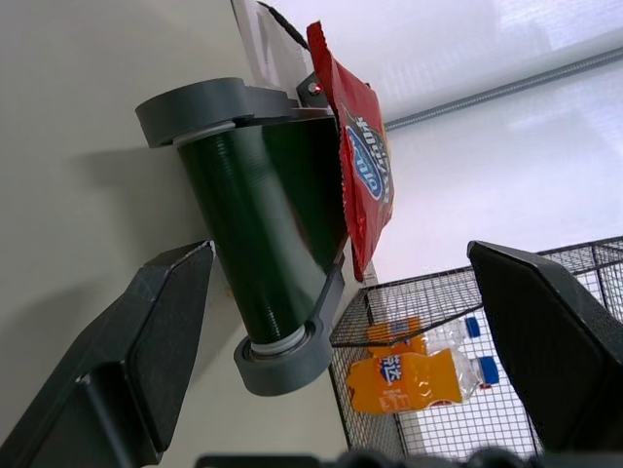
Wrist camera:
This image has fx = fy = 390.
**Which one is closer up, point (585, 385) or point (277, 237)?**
Of point (585, 385) and point (277, 237), the camera is closer to point (585, 385).

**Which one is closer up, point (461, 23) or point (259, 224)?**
Of point (461, 23) and point (259, 224), the camera is closer to point (259, 224).

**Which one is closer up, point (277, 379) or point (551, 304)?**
Of point (277, 379) and point (551, 304), the camera is closer to point (551, 304).

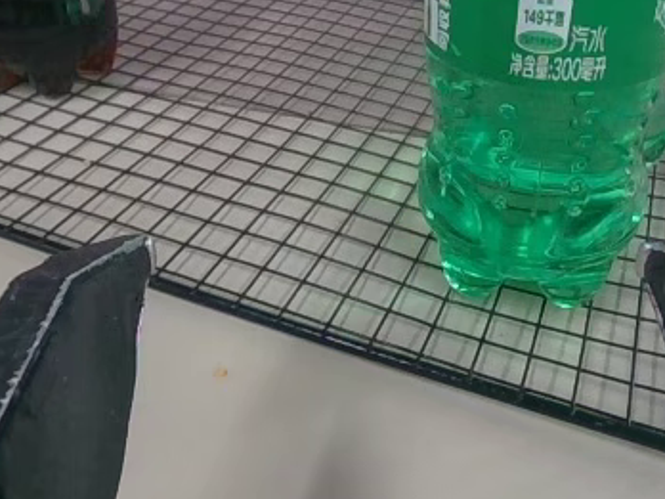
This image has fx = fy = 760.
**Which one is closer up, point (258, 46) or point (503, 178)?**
Of point (258, 46) and point (503, 178), the camera is closer to point (503, 178).

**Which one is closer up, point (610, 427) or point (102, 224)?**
Of point (610, 427) and point (102, 224), the camera is closer to point (610, 427).

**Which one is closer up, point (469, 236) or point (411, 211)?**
Of point (469, 236) and point (411, 211), the camera is closer to point (469, 236).

